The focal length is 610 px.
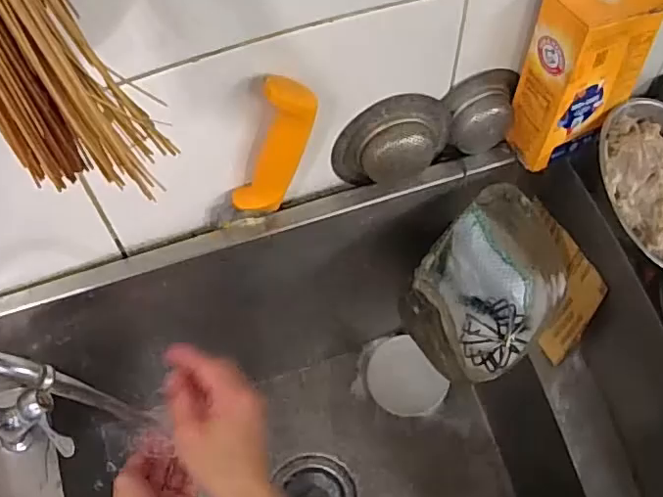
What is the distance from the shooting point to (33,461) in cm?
52.9

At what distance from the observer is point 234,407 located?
0.433m

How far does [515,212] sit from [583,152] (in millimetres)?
95

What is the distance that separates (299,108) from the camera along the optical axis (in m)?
0.399

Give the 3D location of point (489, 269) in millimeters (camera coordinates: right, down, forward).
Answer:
(136, 17, 506)

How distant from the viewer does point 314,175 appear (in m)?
0.512

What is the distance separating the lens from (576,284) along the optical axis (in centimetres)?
58.2

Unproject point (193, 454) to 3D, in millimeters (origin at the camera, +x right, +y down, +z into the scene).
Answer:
(-97, 151, 417)

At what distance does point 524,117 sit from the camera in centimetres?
51.7

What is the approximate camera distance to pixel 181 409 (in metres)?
0.444

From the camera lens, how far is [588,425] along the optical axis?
0.575 m

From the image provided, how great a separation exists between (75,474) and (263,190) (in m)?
0.478

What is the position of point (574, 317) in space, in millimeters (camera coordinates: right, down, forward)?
(255, 67, 590)

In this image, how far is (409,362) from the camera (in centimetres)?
79.7
